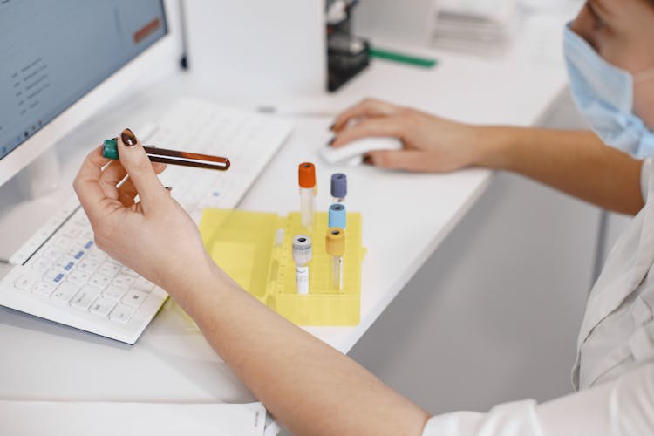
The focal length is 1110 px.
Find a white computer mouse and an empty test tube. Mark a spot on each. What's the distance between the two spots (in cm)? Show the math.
White computer mouse: pixel (358, 150), depth ≈ 137.6 cm
Empty test tube: pixel (307, 193), depth ≈ 123.8 cm
Offset in the image plane ≈ 8.3 cm
Depth offset = 137.6 - 123.8 = 13.8 cm
Total distance = √(offset in the image plane² + depth offset²) = √(8.3² + 13.8²) = 16.1 cm
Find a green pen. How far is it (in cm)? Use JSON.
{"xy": [402, 57], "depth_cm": 168.3}
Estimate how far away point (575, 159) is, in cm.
139.6
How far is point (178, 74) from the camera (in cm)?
161.9
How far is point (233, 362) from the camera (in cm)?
108.6
